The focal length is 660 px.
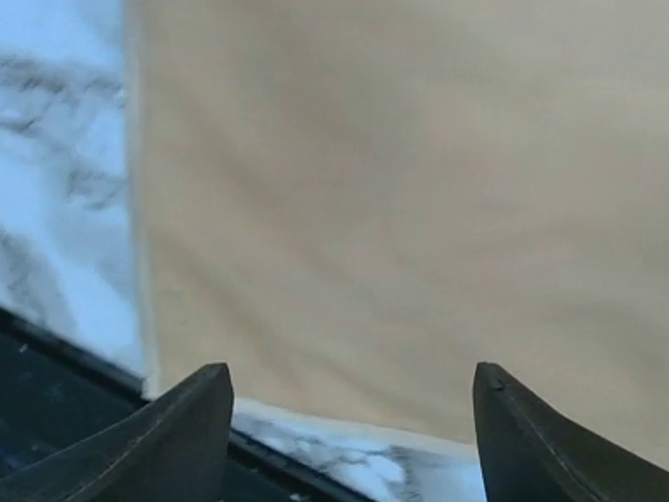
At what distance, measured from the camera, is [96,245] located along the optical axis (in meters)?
0.272

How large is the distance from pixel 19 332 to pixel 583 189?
0.793ft

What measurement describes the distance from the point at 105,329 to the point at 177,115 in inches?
3.88

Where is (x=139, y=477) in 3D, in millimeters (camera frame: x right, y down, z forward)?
(-27, 32, 92)

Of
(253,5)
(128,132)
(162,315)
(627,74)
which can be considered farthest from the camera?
(162,315)

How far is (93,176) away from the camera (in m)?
0.263

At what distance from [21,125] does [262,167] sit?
0.324 feet

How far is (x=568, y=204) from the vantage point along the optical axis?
218 millimetres

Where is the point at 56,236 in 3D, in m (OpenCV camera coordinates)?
(-0.113, -0.005, 0.276)

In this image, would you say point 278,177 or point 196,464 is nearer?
point 196,464

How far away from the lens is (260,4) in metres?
0.227

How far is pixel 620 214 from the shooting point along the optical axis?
0.214 meters

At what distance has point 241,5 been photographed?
229 mm

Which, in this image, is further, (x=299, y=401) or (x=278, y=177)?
(x=299, y=401)

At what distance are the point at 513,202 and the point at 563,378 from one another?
6.8cm

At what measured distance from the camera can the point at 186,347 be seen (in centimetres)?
27.5

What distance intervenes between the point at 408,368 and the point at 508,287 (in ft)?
0.164

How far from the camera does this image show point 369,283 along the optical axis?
245 mm

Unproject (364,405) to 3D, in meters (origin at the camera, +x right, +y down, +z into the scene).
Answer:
(0.012, 0.062, 0.261)

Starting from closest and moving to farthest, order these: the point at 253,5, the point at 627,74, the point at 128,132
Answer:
the point at 627,74 < the point at 253,5 < the point at 128,132

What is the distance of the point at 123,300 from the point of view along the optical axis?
27.7cm

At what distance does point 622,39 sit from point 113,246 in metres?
0.200

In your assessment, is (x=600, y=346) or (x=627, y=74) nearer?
(x=627, y=74)
